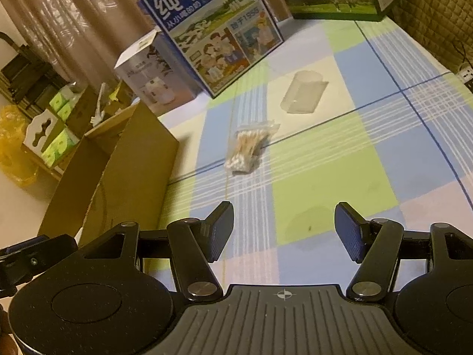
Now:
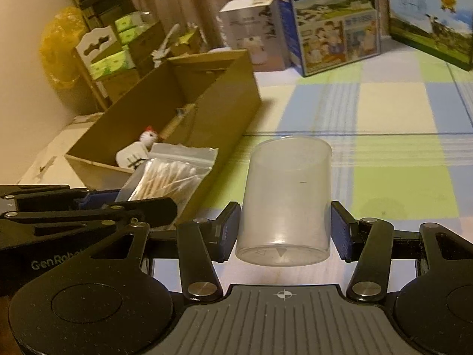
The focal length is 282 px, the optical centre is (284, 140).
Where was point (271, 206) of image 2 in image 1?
hidden
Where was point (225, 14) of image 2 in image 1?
[120, 68]
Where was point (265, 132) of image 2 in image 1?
[186, 174]
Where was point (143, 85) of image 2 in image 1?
[70, 171]
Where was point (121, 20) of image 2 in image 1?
[54, 99]
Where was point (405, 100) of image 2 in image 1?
[315, 84]
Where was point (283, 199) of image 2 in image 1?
hidden
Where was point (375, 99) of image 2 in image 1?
[284, 95]
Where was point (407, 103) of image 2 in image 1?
[317, 86]
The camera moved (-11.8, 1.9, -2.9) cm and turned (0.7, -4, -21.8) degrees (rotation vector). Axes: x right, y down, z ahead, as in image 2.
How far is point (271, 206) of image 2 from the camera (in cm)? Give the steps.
Match in image 1: hidden, so can't triangulate
Estimated depth ≈ 12.5 cm
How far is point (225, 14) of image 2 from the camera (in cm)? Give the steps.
Match in image 1: (120, 68)
Lens distortion: too large to triangulate
Estimated depth ≈ 63.1 cm
